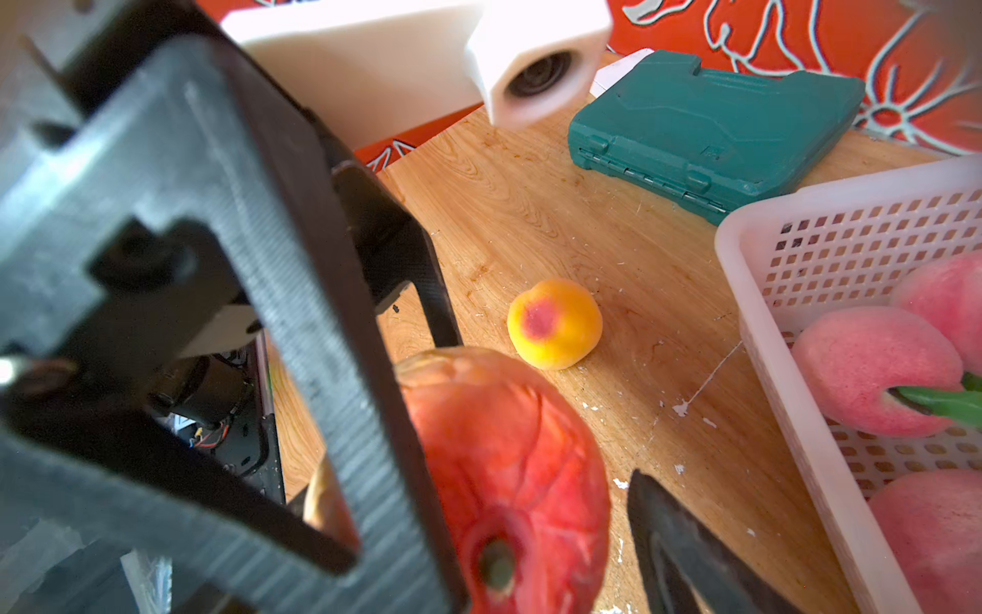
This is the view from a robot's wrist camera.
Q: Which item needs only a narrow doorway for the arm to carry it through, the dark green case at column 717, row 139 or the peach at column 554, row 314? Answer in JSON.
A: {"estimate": "the peach"}
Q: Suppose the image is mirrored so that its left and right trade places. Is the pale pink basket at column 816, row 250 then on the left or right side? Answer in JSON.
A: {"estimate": "left"}
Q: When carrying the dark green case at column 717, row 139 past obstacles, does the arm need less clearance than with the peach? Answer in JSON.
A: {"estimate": "no"}
